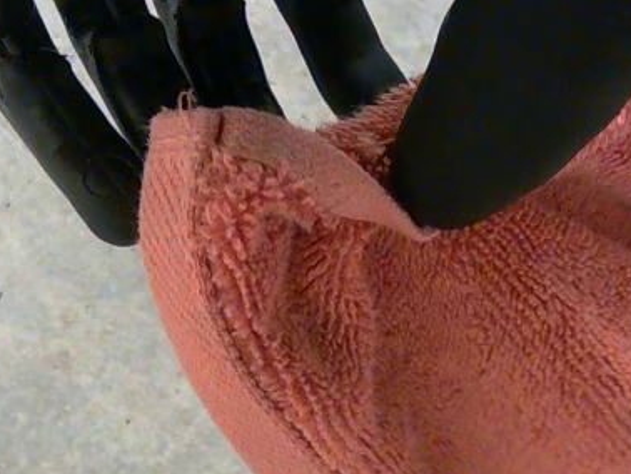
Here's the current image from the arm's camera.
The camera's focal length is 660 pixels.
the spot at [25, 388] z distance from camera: 577 millimeters
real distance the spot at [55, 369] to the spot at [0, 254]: 119 millimeters
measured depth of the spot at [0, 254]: 591 millimeters
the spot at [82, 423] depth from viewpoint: 590 millimeters
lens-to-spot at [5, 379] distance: 571 millimeters
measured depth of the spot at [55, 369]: 590 millimeters
